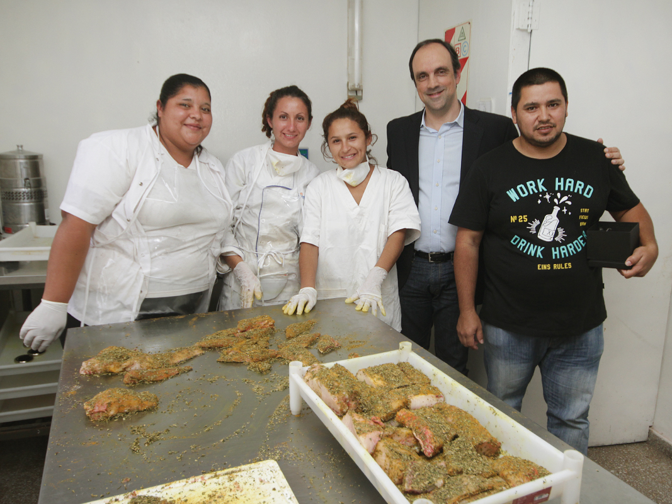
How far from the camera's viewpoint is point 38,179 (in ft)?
9.15

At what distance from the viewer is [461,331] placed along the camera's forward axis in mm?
2056

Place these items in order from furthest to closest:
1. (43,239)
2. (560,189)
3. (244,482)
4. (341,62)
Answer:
(341,62) → (43,239) → (560,189) → (244,482)

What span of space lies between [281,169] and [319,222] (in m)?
0.36

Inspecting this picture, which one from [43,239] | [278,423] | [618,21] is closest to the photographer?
[278,423]

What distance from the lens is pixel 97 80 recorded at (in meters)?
2.91

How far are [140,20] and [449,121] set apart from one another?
2062 mm

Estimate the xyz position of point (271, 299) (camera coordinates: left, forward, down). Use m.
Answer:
(0.33, 2.39, 0.24)

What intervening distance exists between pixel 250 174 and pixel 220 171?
24 centimetres

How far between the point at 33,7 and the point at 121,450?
2881mm

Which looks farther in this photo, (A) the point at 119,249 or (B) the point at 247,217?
(B) the point at 247,217

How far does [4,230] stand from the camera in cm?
279

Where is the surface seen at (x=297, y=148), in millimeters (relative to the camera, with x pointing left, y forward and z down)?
(200, 2438, -537)

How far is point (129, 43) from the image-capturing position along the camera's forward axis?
2930 millimetres

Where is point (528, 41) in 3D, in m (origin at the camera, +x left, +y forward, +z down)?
(-0.93, 2.25, -1.01)

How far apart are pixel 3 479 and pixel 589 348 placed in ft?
9.46

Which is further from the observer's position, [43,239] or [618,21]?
[43,239]

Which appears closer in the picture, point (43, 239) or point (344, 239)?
point (344, 239)

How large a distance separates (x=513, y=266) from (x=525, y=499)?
1.17 meters

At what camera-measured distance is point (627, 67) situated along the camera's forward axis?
2.28 m

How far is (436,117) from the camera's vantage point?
2309 millimetres

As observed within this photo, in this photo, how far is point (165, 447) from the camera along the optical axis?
1.02 metres

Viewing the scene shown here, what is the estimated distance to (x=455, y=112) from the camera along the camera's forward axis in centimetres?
229
